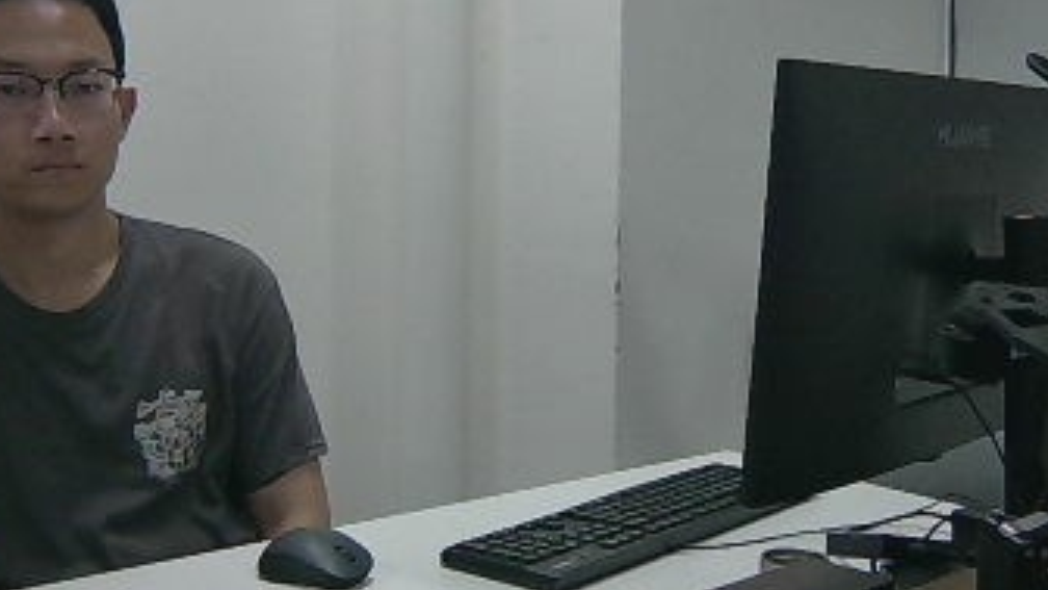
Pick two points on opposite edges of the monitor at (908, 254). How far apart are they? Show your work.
Physical size ≈ 31.3 cm
Edge pixels: (890, 469), (924, 77)
Size in pixels = √((924 − 890)² + (469 − 77)²) = 393 px
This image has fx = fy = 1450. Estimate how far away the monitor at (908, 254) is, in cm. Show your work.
Distance = focal length × physical size ÷ size in pixels = 1450 × 31.3 ÷ 393 = 115.5 cm
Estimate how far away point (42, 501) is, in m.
1.404
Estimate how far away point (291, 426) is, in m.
1.551
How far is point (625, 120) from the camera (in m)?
2.365
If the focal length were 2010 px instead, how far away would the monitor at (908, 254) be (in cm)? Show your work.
Distance = focal length × physical size ÷ size in pixels = 2010 × 31.3 ÷ 393 = 160.1 cm
